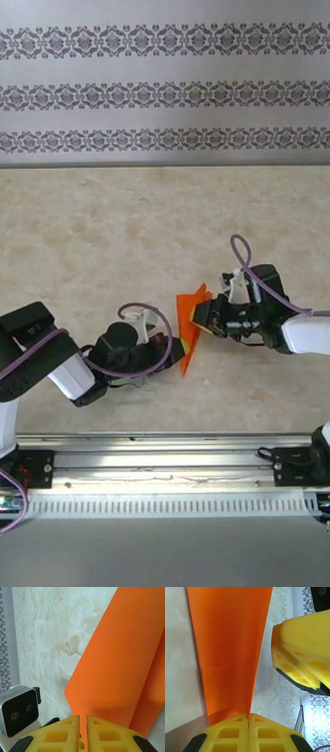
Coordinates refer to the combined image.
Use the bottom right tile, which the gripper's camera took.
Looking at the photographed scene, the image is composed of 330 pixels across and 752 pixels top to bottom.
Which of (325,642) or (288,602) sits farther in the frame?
(288,602)

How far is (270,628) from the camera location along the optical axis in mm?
235

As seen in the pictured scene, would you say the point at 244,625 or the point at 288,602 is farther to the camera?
the point at 288,602

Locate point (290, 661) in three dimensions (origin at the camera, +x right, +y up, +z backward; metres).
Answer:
(0.029, 0.005, -0.092)

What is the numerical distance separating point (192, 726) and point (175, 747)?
1.3 centimetres

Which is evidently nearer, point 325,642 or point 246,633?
point 325,642

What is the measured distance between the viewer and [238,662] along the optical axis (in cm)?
10.1

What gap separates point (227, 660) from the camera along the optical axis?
9.8 centimetres

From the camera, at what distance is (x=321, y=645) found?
0.235 ft

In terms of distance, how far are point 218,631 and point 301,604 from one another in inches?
23.37

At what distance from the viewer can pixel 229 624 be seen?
0.099 meters

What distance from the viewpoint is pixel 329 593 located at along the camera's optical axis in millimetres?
133

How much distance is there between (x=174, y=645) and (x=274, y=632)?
2.34 inches

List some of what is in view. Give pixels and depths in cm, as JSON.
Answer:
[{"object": "orange paper", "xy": [229, 649], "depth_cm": 9.9}]

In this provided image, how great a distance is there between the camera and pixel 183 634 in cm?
7.9

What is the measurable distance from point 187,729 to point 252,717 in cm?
3.9

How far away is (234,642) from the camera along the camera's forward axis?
0.101 metres

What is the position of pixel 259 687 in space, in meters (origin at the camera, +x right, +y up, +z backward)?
(0.015, -0.023, -0.176)
